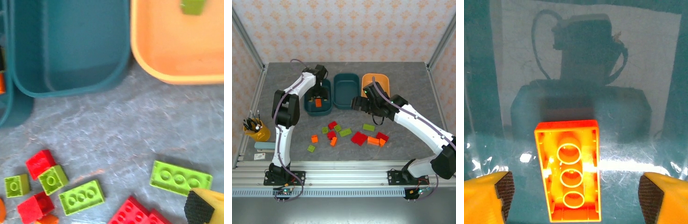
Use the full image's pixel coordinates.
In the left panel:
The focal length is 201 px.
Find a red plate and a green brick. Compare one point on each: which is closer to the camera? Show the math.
Red plate: at (134, 223), depth ≈ 24.8 cm
Green brick: at (82, 196), depth ≈ 28.9 cm
Depths: 24.8 < 28.9
Closer to the camera: red plate
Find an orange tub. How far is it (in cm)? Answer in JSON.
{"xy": [191, 52], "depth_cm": 24.9}
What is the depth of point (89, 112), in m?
0.300
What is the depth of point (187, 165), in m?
0.247
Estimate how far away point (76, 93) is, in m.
0.235
